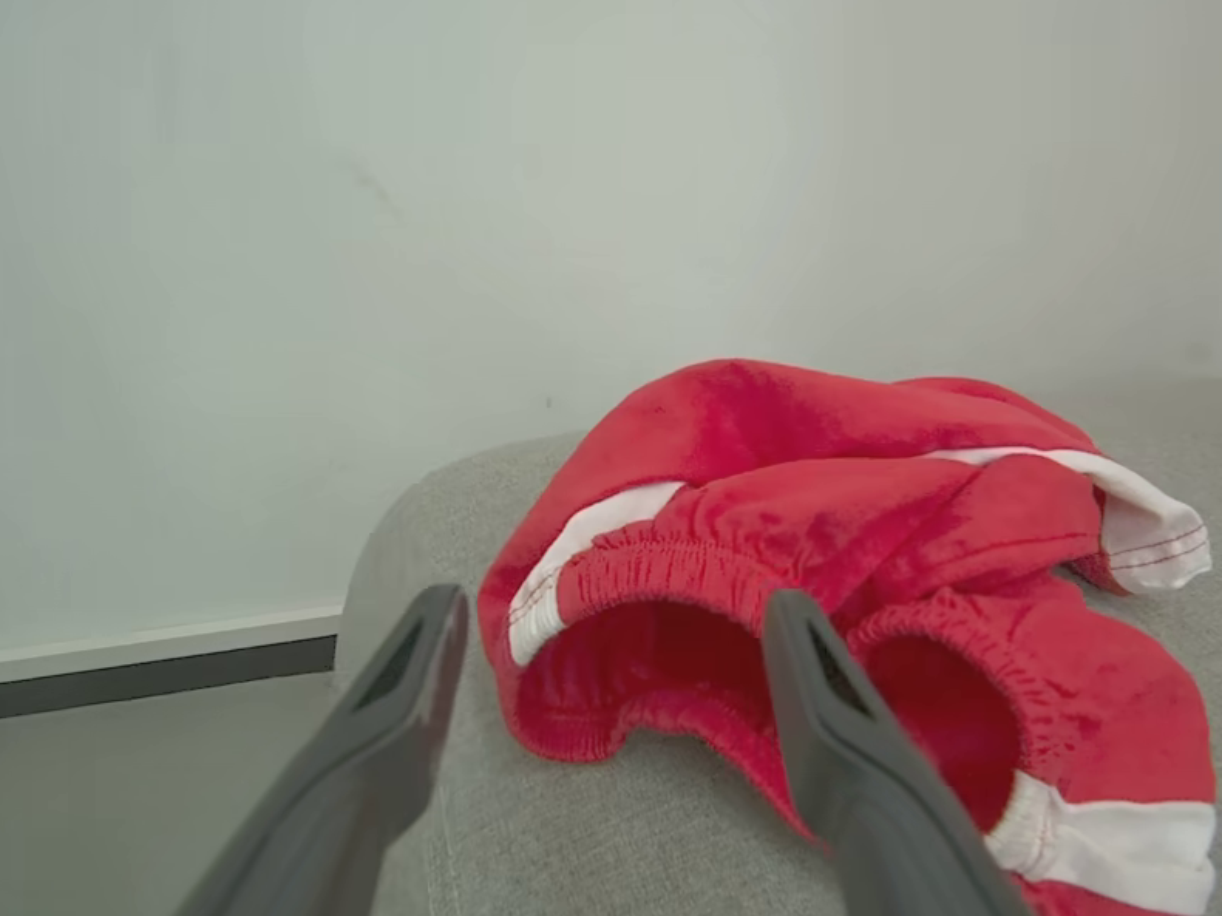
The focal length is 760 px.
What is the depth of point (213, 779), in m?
0.617
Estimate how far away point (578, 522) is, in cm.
21.1
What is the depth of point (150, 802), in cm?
59.3
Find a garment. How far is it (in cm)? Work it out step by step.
Position in the image: (896, 496)
Edge pixels: (544, 492), (1205, 722)
Span in pixels = sqrt((1205 - 544)^2 + (722 - 492)^2) = 700 px
Physical span: about 18.0 cm
Distance from the camera = focal length * physical span / span in pixels = 760 * 18.0 / 700 = 19.5 cm
